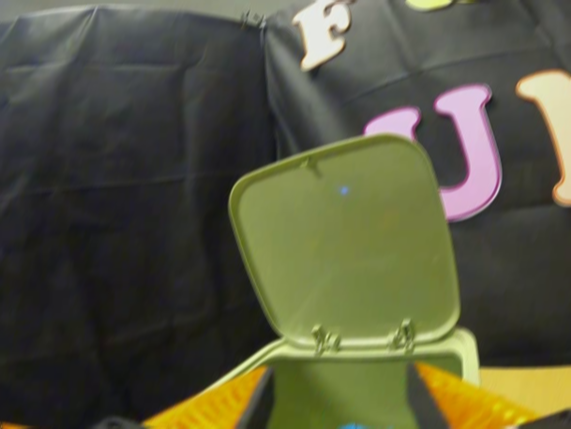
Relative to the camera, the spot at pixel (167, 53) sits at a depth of 97.3 centimetres.
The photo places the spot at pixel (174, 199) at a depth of 94.2 centimetres.
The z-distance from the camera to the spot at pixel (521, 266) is 50.9 centimetres.
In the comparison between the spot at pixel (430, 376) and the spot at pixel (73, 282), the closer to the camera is the spot at pixel (430, 376).
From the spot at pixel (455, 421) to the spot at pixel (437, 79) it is 80.2 centimetres.
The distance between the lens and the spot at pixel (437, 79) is 63.9 centimetres.
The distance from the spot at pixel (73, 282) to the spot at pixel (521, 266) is 122.1 centimetres.
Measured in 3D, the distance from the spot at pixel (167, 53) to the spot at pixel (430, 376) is 128.4 centimetres.
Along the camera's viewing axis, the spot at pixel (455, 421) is 6.8 centimetres out.
